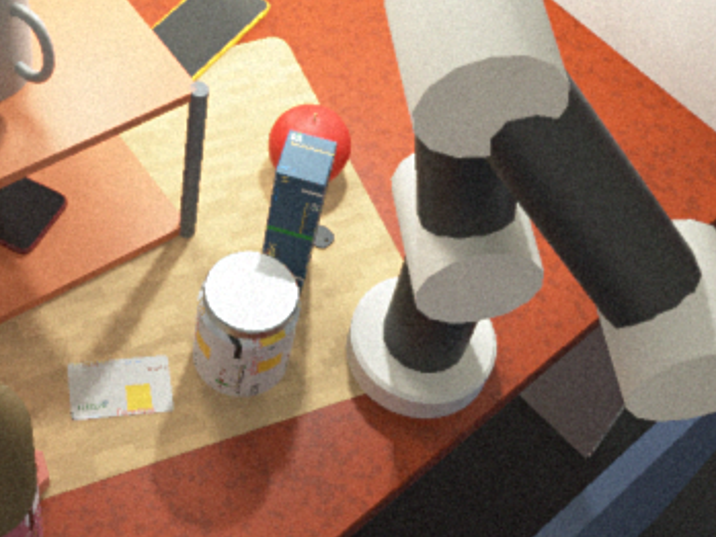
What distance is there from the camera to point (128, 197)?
123.2 cm

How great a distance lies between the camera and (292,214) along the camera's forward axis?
111.5 centimetres

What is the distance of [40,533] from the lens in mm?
970

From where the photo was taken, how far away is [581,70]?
1.428 meters

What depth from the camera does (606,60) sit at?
1.442 metres

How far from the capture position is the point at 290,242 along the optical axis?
1.149 meters
